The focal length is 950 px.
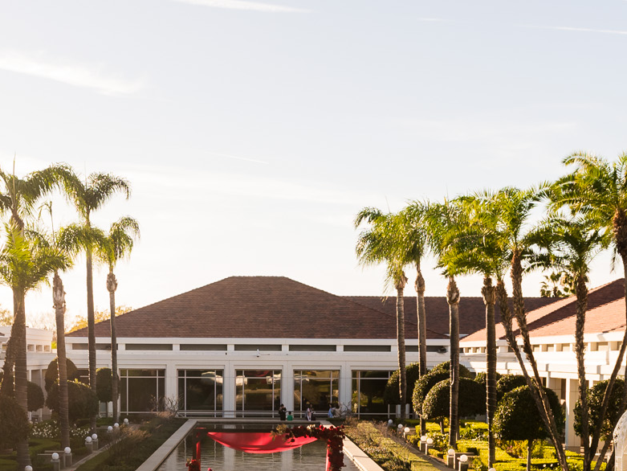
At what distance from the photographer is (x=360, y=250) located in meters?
42.0

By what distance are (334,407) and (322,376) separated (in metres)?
2.02

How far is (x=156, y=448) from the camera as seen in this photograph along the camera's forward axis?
123 feet

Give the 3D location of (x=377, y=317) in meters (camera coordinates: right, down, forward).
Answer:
(4.02, 5.31, 60.24)

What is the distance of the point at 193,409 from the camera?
5618 cm

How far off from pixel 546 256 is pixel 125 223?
21.3 m

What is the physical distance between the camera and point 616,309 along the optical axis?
42.8 metres

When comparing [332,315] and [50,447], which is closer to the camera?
[50,447]

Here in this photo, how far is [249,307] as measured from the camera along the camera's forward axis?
59.7 meters

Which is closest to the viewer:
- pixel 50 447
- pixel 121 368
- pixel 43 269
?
pixel 43 269

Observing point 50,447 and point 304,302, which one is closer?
point 50,447

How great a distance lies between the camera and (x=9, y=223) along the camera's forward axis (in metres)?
31.3

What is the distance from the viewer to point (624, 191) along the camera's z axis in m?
24.7

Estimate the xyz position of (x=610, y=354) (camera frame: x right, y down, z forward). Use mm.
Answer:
(11160, 4546, 36185)

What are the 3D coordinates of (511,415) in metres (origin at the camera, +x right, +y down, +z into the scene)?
(5.82, 5.34, 27.83)

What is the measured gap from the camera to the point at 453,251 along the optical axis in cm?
2610

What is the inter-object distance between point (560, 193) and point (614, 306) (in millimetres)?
20278

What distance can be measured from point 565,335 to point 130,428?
20.2m

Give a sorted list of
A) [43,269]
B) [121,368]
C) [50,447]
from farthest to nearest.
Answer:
[121,368] > [50,447] > [43,269]

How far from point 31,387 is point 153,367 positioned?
13.8 m

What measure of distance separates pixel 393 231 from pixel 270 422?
17664 millimetres

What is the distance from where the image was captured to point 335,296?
63.1m
